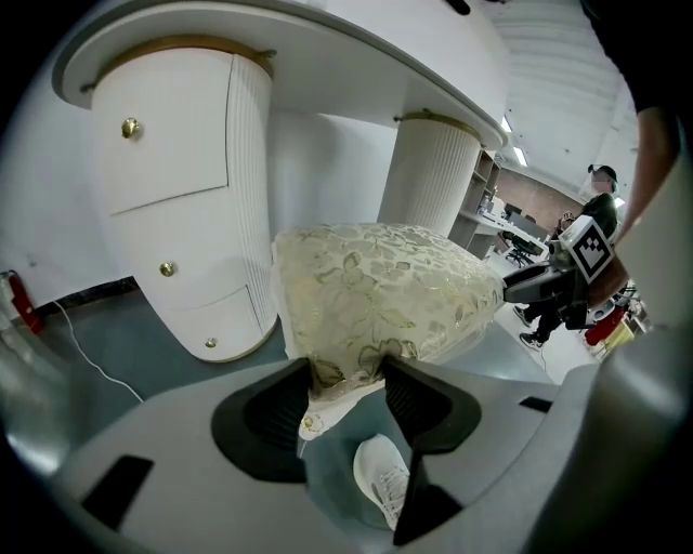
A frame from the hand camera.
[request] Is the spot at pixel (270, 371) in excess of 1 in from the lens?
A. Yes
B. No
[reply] A.
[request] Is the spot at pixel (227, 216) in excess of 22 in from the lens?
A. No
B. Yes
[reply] A.
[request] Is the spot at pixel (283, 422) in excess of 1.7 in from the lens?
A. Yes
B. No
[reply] A.
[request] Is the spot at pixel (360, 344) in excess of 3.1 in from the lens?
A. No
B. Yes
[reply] B.
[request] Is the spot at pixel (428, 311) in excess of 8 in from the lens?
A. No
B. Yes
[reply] A.
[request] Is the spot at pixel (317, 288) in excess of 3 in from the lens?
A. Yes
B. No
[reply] A.
